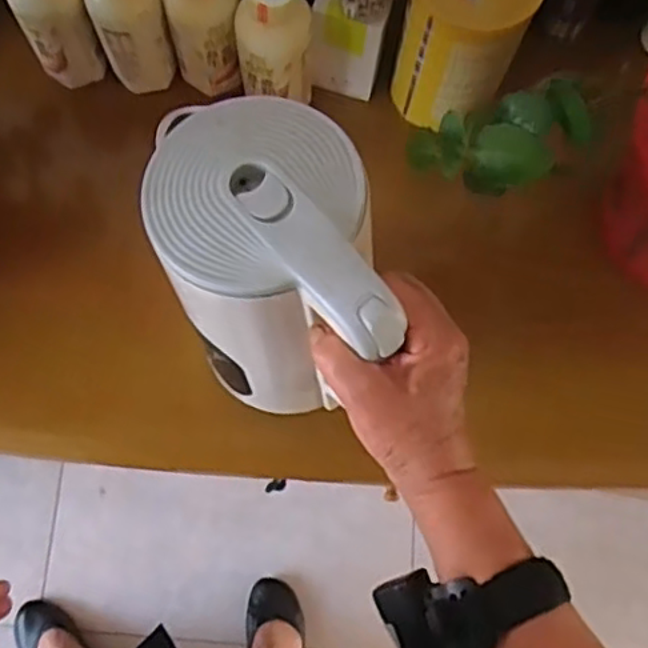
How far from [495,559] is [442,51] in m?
0.40

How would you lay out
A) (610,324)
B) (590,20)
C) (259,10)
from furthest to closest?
(590,20)
(610,324)
(259,10)

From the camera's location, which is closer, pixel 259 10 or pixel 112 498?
pixel 259 10

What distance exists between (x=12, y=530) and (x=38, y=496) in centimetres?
6.6

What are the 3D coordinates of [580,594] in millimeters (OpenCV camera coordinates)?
(410, 432, 1240)

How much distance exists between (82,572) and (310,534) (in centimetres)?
37.3

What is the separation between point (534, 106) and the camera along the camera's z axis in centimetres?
46.6

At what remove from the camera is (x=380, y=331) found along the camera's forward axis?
40.1cm

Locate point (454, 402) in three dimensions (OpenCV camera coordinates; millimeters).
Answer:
(71, 42, 417)

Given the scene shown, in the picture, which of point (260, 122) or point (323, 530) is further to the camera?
point (323, 530)

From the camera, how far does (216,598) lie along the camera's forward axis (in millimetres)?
1219

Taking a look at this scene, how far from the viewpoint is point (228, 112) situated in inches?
17.28

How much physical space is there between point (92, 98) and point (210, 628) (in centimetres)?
83.8

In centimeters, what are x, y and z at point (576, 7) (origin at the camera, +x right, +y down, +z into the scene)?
(23.1, -29.0, 69.3)

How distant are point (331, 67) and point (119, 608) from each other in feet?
3.05

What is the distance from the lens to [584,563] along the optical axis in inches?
48.78

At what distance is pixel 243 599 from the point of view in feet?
3.98

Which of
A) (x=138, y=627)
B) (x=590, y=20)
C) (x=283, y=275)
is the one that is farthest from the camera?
(x=138, y=627)

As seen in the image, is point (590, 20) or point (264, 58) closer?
point (264, 58)

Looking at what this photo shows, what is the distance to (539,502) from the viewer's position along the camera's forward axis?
1.25 meters

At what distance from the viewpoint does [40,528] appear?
122.8 cm

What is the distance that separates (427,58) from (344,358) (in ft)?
1.08

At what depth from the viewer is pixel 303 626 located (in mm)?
1207
